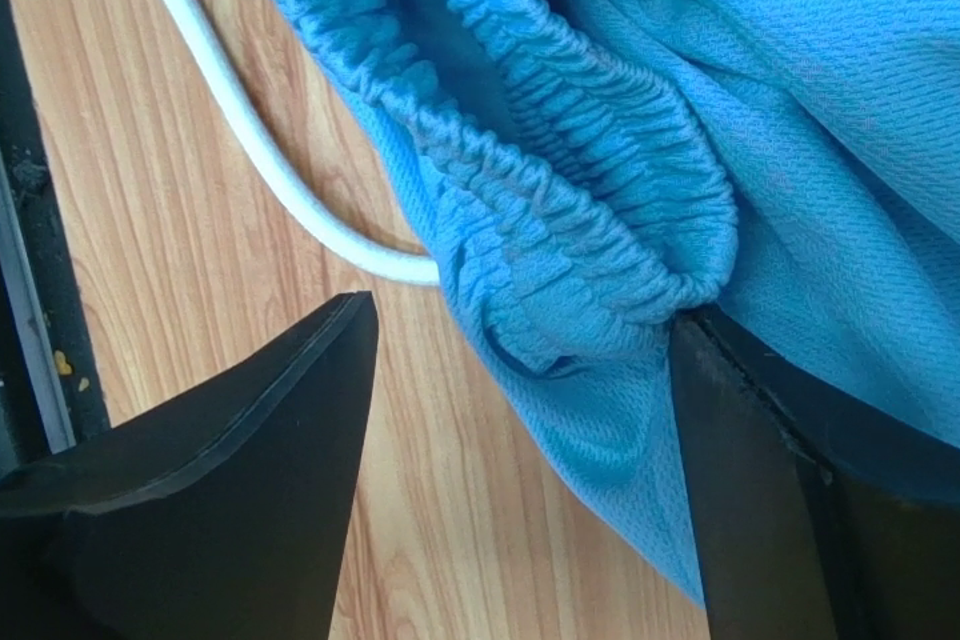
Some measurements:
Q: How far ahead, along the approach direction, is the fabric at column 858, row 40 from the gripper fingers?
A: 1.1 cm in the pointing direction.
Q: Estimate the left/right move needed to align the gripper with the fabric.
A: My estimate is 4.7 cm right.
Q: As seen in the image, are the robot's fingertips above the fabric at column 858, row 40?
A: No.
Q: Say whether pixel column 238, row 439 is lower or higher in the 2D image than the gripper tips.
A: Pixel column 238, row 439 is lower in the 2D image.
